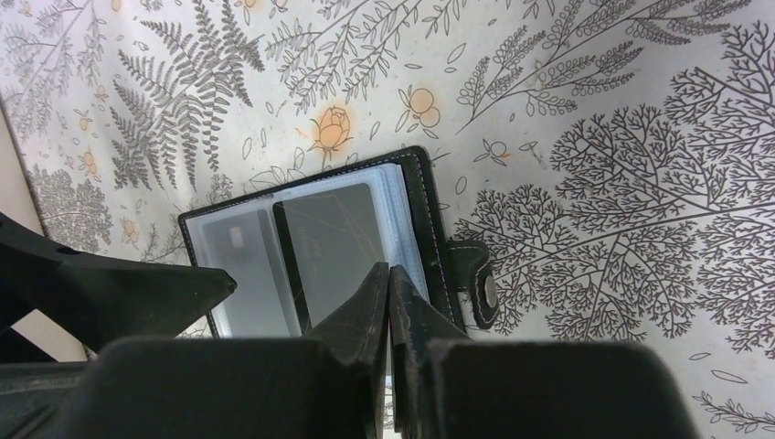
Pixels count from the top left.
Which of the two gets the larger horizontal pixel coordinate, the matt floral-print covering seen at x=585, y=107 or the black card seen at x=326, y=219?
the matt floral-print covering
Which vertical edge of the frame is not the closest one to the matt floral-print covering seen at x=585, y=107, right or left?
left
